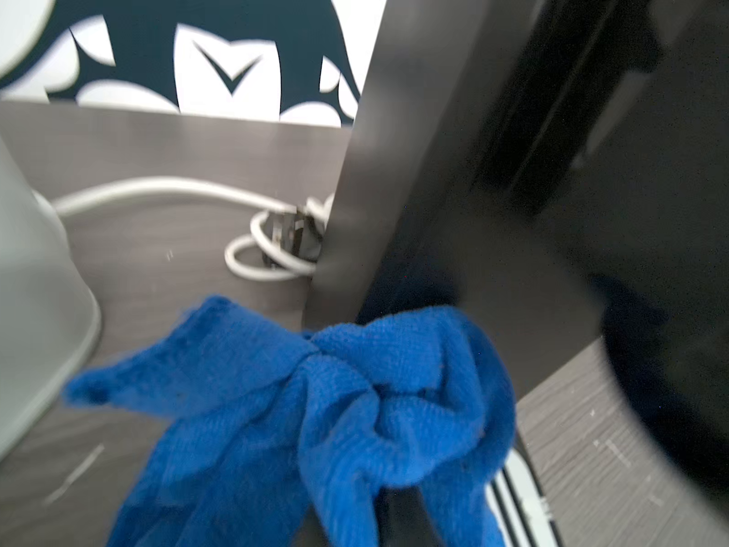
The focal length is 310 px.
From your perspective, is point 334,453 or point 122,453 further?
point 122,453

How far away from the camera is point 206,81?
1.191 ft

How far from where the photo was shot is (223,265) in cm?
22.2

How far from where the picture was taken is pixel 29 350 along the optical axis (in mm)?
127

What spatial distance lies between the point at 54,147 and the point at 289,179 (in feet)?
0.632

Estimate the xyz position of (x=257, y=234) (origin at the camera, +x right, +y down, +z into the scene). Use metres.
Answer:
(-0.074, -0.025, 0.207)

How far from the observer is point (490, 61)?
0.181 ft

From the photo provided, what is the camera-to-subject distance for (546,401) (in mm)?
220

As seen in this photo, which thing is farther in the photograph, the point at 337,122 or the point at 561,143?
the point at 337,122

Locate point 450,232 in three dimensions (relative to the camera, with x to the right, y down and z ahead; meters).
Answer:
(0.022, -0.010, 0.077)

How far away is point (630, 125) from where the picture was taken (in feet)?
0.203

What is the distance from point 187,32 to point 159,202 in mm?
216

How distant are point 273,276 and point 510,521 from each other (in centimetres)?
19.3

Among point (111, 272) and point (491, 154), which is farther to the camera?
point (111, 272)

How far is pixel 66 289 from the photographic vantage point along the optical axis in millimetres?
141

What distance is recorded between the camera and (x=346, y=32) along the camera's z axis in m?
0.398

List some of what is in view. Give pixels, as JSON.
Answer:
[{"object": "blue cloth", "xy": [339, 403]}, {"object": "white power cable", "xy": [173, 189]}]
